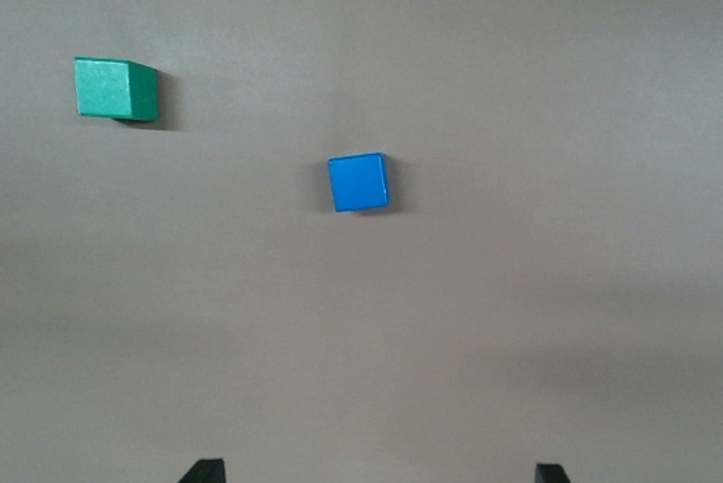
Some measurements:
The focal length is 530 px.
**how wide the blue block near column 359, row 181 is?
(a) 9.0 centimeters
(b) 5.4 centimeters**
b

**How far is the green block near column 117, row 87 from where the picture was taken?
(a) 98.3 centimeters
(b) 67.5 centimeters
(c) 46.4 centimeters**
c

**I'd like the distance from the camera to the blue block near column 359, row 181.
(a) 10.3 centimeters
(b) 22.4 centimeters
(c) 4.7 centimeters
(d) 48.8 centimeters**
d

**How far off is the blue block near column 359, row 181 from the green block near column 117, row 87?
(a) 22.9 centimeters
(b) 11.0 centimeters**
a

